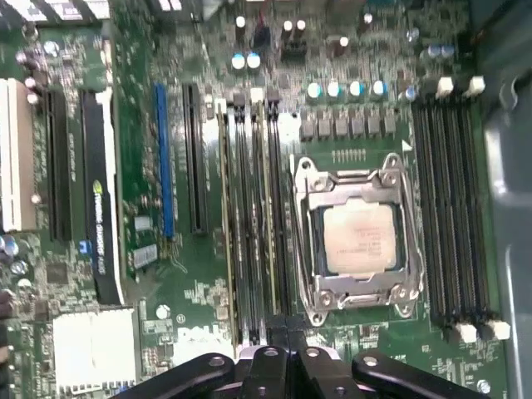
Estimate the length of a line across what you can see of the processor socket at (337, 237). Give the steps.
True size ≈ 7.5 cm
Edges: (295, 241), (415, 230)
Size in pixels = √((415 − 295)² + (241 − 230)²) = 121 px
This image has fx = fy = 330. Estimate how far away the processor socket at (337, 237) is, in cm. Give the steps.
Distance = focal length × true size ÷ size in pixels = 330 × 7.5 ÷ 121 = 20.5 cm
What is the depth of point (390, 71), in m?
0.212
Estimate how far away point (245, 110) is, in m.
0.198
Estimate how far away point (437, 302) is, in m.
0.203
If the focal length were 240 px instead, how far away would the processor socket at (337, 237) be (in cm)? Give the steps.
Distance = focal length × true size ÷ size in pixels = 240 × 7.5 ÷ 121 = 14.9 cm
